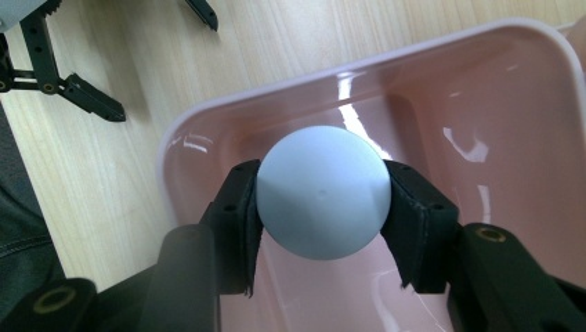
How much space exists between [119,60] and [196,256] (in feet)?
0.745

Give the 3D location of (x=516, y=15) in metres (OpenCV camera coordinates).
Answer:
(0.171, -0.115, 0.228)

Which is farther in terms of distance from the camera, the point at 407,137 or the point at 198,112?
the point at 407,137

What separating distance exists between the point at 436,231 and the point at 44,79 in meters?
0.229

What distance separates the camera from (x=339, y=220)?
0.282 ft

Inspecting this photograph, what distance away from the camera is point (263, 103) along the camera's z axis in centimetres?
13.1

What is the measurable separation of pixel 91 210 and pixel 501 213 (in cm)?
29.8

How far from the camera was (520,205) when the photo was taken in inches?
6.66

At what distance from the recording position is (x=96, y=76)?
9.14 inches

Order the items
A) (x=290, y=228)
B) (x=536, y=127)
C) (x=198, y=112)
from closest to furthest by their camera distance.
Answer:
(x=290, y=228)
(x=198, y=112)
(x=536, y=127)

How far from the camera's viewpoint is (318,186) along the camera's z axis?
0.086 metres

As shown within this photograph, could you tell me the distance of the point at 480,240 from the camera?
0.215 feet

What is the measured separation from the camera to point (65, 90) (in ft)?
0.634

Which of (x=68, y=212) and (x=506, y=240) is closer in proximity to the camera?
(x=506, y=240)

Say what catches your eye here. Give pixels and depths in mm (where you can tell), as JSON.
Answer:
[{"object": "pink plastic bin", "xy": [208, 118]}, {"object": "pale blue-white ball", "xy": [322, 191], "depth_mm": 86}]

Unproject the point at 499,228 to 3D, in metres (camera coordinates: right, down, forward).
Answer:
(0.049, 0.015, 0.070)

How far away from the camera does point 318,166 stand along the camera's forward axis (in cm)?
8.7
